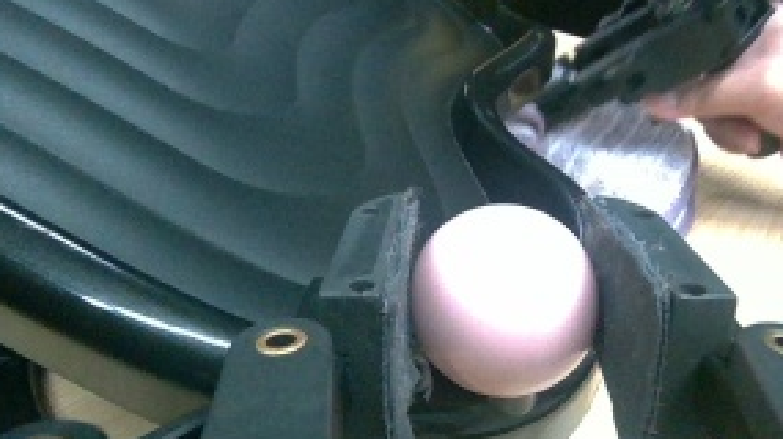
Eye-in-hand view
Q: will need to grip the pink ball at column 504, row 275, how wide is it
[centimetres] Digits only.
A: 2.8
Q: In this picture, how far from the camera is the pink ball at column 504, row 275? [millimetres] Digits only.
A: 91
